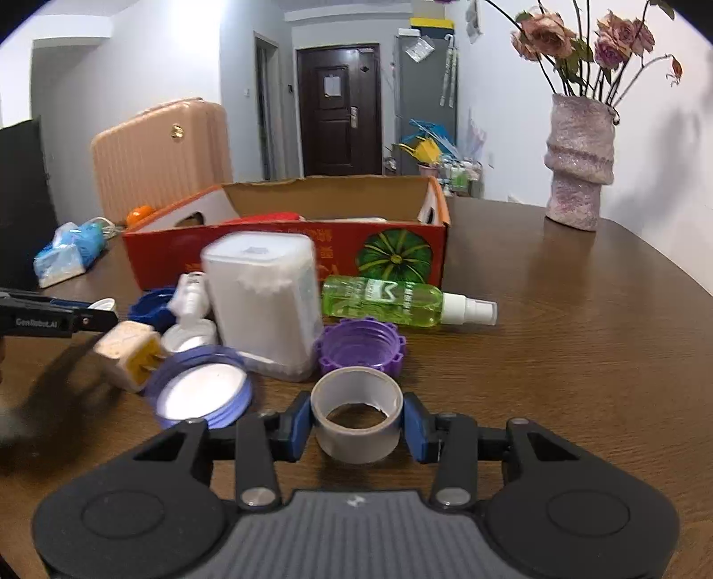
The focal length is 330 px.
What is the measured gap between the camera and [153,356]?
0.635ft

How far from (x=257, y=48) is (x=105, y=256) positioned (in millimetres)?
3572

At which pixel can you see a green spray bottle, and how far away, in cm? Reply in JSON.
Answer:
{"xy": [392, 300], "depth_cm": 22.7}

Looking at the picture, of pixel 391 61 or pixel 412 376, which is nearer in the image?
pixel 412 376

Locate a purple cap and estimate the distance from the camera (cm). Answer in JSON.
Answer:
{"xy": [361, 345], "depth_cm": 20.0}

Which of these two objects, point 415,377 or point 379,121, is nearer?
point 415,377

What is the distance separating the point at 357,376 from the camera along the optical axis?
0.497 feet

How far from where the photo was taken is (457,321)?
0.739 ft

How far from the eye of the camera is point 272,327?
0.18 m

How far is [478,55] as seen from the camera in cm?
150.7

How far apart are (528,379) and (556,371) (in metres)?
0.03

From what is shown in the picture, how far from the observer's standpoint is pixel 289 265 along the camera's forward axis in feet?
0.54

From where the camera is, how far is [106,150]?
0.46m

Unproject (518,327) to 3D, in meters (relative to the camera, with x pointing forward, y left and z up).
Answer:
(0.239, -0.125, -0.005)

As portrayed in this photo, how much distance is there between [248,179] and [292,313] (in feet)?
10.71

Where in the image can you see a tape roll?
(355, 421)

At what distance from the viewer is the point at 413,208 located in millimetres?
429

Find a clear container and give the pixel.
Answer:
(263, 307)

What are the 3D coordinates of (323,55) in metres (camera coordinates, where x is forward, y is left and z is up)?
(3.427, 0.481, 3.634)

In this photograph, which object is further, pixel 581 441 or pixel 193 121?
pixel 193 121

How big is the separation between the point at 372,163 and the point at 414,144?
194.9 cm
